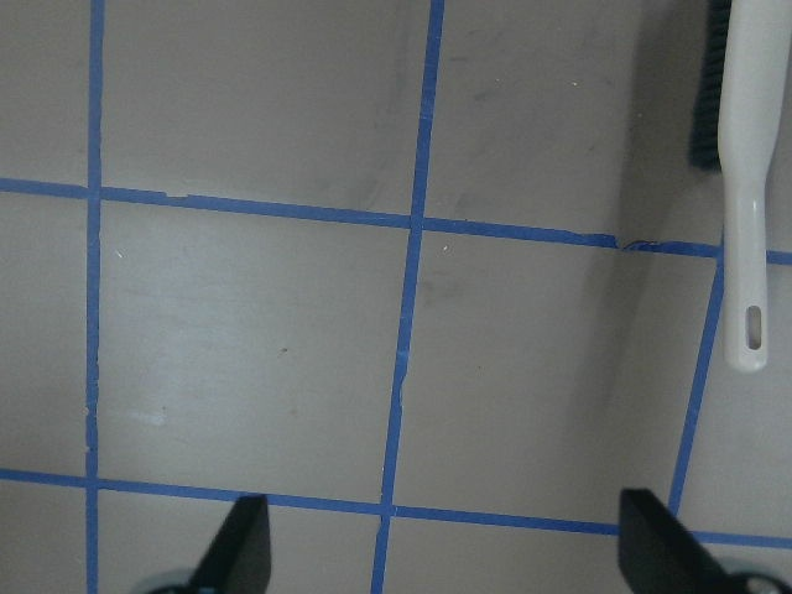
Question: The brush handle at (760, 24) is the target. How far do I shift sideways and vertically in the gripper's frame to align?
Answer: right: 21.1 cm / up: 20.8 cm

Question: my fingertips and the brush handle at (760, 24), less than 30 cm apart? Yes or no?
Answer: no

